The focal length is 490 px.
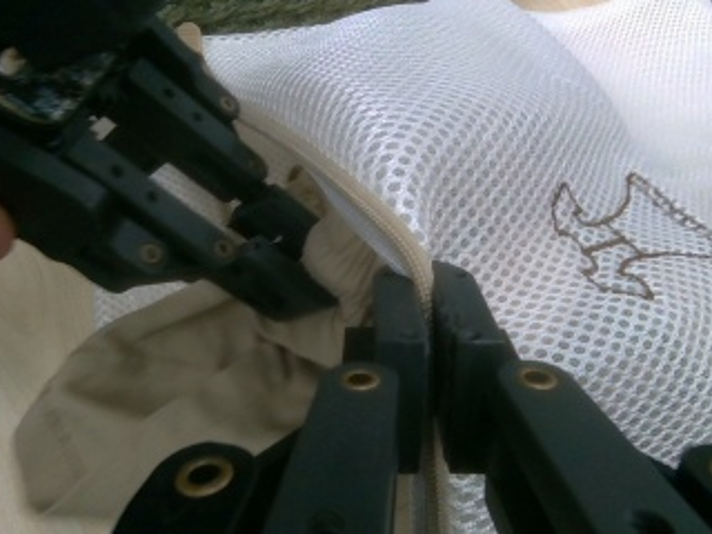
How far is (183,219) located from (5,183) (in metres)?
0.040

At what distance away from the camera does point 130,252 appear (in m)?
0.129

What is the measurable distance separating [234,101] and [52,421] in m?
0.156

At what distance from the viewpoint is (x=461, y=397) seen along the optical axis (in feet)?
0.250

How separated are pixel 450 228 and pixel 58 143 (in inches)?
3.67

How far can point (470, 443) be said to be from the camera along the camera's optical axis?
77 mm

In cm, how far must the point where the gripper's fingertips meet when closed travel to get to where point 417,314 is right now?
2.7

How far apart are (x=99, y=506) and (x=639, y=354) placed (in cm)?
20.7

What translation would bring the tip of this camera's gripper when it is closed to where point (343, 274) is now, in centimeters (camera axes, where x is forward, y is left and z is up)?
(3.7, 1.6, 0.4)

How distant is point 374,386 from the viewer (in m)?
0.067

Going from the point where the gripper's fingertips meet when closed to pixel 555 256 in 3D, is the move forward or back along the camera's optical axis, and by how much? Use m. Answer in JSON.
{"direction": "forward", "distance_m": 0.029}

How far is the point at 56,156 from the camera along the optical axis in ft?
0.368

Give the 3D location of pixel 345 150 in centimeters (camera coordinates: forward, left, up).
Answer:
(11.4, 0.2, 2.7)

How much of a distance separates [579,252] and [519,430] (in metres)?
0.103

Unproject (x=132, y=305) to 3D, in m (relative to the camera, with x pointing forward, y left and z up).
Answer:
(0.220, 0.100, -0.017)

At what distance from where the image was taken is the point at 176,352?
0.706 feet

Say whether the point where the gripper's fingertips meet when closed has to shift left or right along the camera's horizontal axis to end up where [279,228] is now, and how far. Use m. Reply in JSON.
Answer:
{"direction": "left", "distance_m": 0.039}

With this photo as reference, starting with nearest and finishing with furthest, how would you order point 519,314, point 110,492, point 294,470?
point 294,470
point 519,314
point 110,492

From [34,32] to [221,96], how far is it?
64 mm

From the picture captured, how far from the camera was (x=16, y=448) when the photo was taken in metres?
0.207

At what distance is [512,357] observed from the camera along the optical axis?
0.247ft

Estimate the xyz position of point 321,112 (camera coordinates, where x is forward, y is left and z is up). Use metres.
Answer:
(0.128, 0.009, 0.041)

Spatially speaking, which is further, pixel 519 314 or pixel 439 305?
pixel 519 314

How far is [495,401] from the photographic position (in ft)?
0.224

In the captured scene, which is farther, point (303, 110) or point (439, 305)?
point (303, 110)

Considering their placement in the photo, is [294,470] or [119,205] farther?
[119,205]

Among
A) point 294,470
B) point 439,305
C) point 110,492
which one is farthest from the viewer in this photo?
point 110,492
